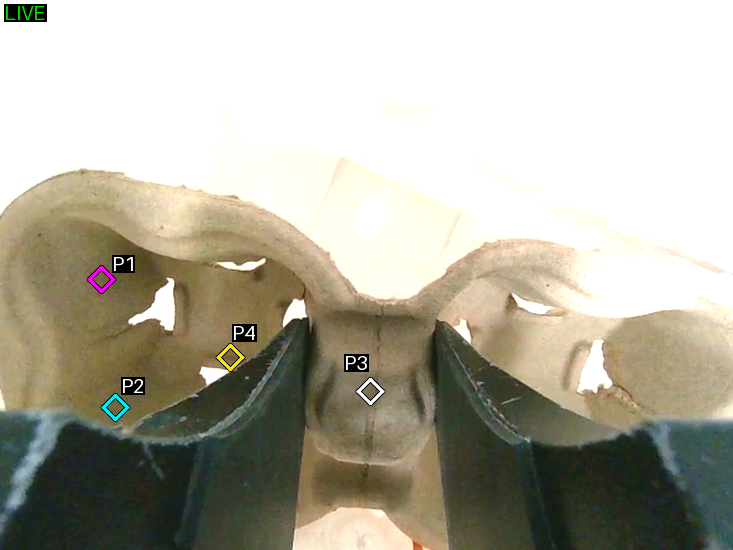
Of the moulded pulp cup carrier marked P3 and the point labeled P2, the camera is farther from the point labeled P2.
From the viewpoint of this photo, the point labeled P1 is 14.4 centimetres away.
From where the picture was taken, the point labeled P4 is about 17.0 centimetres away.
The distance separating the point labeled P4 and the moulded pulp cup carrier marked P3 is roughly 6.9 centimetres.
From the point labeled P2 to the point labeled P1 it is 4.2 centimetres.
